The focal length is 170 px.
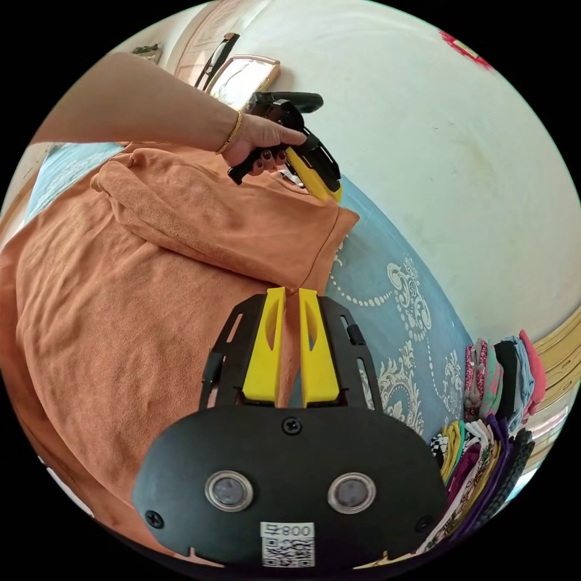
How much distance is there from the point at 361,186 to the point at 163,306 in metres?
0.889

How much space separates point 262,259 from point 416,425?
52.9 centimetres

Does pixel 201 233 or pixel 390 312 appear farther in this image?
pixel 390 312

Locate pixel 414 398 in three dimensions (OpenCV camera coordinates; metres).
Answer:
(0.301, 0.254, 0.312)

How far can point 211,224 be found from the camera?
0.259 meters

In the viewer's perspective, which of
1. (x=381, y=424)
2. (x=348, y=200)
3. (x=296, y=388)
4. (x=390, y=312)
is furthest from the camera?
(x=348, y=200)

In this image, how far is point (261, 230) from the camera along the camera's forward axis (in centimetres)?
29.7

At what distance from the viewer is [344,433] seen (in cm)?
4.2

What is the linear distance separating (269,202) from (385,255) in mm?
408

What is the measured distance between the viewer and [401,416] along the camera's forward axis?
27.4 cm

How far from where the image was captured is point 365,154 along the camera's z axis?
57.5cm

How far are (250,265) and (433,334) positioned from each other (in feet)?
2.144

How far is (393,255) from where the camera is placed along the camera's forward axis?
1.801 feet

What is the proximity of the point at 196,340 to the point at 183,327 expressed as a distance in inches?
0.92

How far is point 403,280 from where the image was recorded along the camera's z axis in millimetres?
511

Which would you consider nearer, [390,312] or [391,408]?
[391,408]

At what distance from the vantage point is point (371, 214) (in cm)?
61.1

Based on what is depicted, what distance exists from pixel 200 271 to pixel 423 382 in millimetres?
592

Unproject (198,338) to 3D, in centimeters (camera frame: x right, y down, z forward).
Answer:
(-11.8, 5.1, 18.7)

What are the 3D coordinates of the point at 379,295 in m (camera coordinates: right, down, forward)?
(0.216, -0.003, 0.400)

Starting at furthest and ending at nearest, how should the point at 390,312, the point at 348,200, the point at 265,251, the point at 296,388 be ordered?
the point at 348,200 > the point at 390,312 > the point at 265,251 > the point at 296,388

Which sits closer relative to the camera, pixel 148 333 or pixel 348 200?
pixel 148 333

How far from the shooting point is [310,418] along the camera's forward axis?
4.7 centimetres
